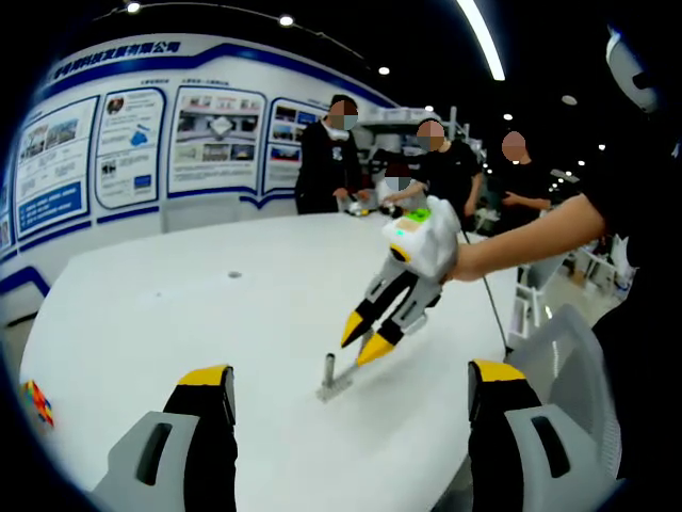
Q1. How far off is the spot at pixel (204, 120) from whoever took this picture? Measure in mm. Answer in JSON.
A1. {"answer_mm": 1446}

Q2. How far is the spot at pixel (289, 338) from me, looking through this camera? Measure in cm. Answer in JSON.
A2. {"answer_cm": 35.3}

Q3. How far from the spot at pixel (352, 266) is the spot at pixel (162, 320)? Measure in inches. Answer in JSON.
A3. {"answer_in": 20.5}

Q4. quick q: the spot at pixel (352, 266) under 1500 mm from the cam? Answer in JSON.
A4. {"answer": true}

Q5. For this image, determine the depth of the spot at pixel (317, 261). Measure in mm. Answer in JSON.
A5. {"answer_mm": 676}

